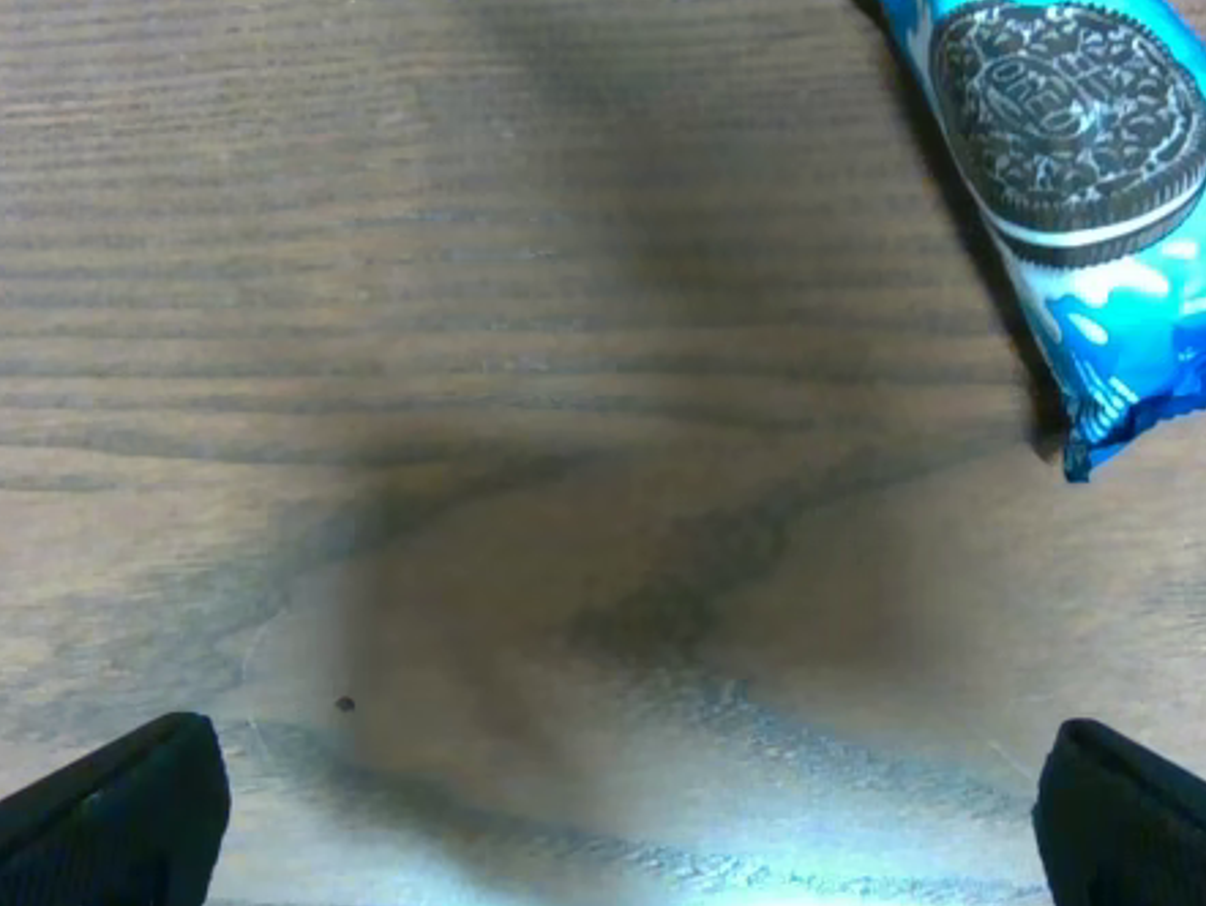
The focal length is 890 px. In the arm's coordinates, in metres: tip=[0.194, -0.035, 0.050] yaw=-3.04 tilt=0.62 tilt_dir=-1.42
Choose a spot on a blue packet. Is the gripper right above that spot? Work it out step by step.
Blue packet: at (1196, 276)
Spot straight below the gripper: (631, 699)
Error right in the image: about 0.082 m
Error up in the image: about 0.065 m
Image right, in the arm's axes = (cos(yaw), sin(yaw)) = (cos(-3.04), sin(-3.04)) = (-0.995, -0.101)
Image up, in the arm's axes = (-sin(yaw), cos(yaw)) = (0.101, -0.995)
Move = error right * image right + error up * image up = 0.082 * (-0.995, -0.101) + 0.065 * (0.101, -0.995) = (-0.075, -0.073) m
Target = tip + move = (0.194, -0.035) + (-0.075, -0.073) = (0.119, -0.108) m
Distance to move = sqrt((-0.075)^2 + (-0.073)^2) = 0.105 m
Lined up (within 0.02 m)? 0.105 >= 0.02, so no
